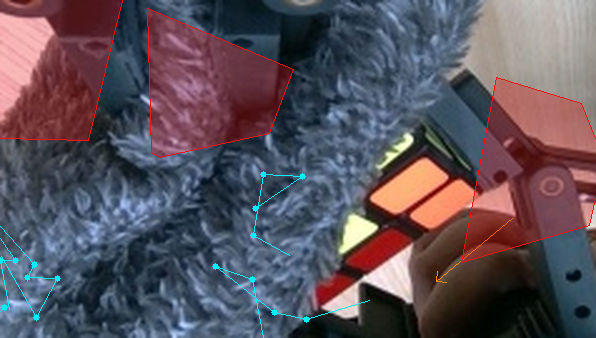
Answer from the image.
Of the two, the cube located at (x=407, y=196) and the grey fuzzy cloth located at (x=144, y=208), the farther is the cube.
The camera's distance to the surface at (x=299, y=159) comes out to 3in.
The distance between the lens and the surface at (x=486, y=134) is 5in.
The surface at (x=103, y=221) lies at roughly 3in from the camera.
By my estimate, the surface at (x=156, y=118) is 3in from the camera.
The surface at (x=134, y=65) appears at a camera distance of 3in.
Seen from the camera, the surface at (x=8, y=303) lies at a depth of 3in.
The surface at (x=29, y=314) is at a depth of 3in.
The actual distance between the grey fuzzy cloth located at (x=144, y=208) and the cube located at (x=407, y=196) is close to 3in.
